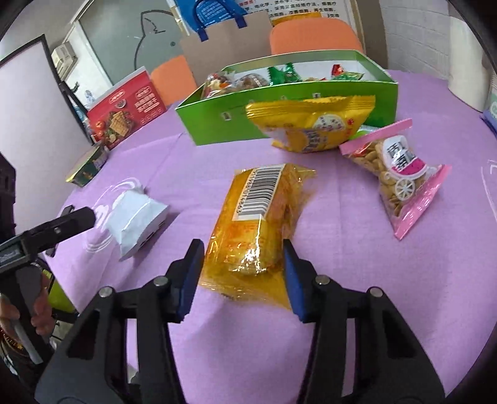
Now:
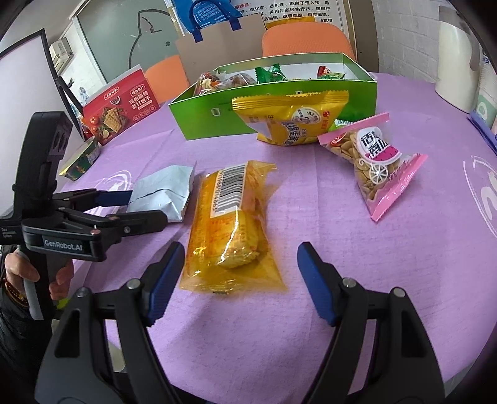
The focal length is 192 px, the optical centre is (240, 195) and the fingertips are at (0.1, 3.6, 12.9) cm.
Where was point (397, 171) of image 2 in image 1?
[423, 185]
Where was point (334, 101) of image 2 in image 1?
[359, 107]
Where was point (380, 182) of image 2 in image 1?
[406, 197]
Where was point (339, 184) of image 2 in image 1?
[361, 197]
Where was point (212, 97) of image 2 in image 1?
[222, 100]
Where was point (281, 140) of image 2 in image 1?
[299, 147]
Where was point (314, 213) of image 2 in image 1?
[336, 230]
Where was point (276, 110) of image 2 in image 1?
[297, 118]
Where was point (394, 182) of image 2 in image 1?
[419, 196]
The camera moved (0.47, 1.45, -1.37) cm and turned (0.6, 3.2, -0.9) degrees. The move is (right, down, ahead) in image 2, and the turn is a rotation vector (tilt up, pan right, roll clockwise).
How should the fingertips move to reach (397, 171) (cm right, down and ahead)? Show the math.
Match in image 1: (423, 185)
Lens distortion: too large to triangulate
Depth: about 10.9 cm
Right of the camera: about 12.0 cm
Down from the camera: about -1.9 cm
From the fingertips = (right, down, depth) - fingertips = (12.0, -1.9, 10.9) - (0.1, 3.6, 12.9) = (11.9, -5.5, -2.0) cm
Between the fingers? no
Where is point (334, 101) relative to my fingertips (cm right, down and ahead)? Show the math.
Match in image 1: (359, 107)
Lens distortion: noticeable, but triangulation still works here
With the camera's turn undone = (359, 107) rotated by (-0.6, -3.2, 0.9) degrees = (345, 114)
Parallax in y = 114 - 101 = 13 px
Pixels from centre = 114 - 195 = -81 px
Depth = (focal length * move down - pixels from centre * move ahead) / parallax = (192 * 1.45 - (-81) * (-1.37)) / 13 = (278.4 - 110.97) / 13 = 167.43 / 13 = 12.9 cm
Right of the camera: about 7.8 cm
Down from the camera: about -7.8 cm
From the fingertips = (right, down, depth) - fingertips = (7.8, -7.8, 12.9) - (0.1, 3.6, 12.9) = (7.7, -11.4, 0.0) cm
Between the fingers? no
